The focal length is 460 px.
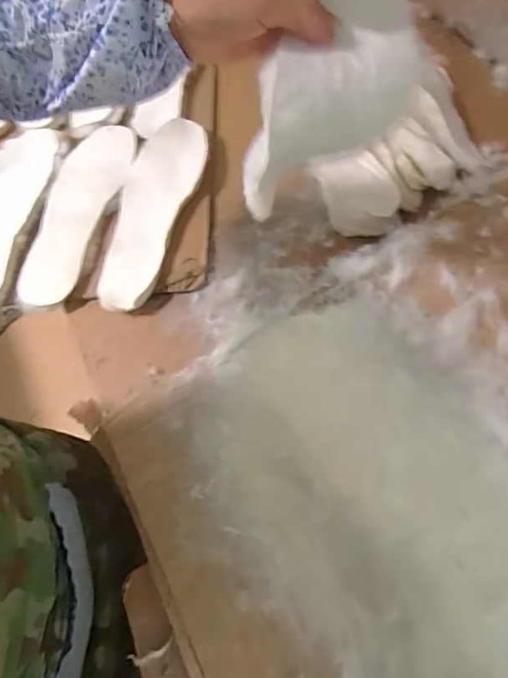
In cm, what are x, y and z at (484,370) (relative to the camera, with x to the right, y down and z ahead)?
(22.5, 2.8, 44.2)

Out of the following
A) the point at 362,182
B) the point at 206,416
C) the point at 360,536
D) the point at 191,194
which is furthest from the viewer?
the point at 191,194

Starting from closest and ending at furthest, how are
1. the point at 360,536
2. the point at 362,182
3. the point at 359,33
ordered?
the point at 359,33 < the point at 360,536 < the point at 362,182

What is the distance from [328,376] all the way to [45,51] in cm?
35.5

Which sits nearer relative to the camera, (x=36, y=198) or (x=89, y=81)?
(x=89, y=81)

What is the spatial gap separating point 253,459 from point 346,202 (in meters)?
0.304

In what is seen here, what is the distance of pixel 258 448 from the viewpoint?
1.504ft

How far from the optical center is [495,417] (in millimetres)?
431

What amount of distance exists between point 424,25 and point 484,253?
482 millimetres

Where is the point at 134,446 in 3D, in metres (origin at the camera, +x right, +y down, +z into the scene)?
(-0.110, 0.094, 0.472)

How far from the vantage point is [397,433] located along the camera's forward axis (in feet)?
1.453

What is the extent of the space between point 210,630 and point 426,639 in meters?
0.169

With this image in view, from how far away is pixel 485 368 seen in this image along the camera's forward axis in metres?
0.442

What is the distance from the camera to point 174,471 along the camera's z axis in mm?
462

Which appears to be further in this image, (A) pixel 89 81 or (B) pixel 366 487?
(B) pixel 366 487

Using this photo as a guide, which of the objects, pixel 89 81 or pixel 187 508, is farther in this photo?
pixel 187 508

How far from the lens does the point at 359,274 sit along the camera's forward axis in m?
0.484

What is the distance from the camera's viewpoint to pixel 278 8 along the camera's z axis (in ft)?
0.772

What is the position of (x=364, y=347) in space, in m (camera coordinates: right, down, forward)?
(0.115, 0.005, 0.471)

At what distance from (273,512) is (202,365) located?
0.152 metres

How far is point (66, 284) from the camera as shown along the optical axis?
55.0 cm

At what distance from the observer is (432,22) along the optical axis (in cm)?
66.5

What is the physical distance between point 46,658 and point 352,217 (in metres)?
0.466
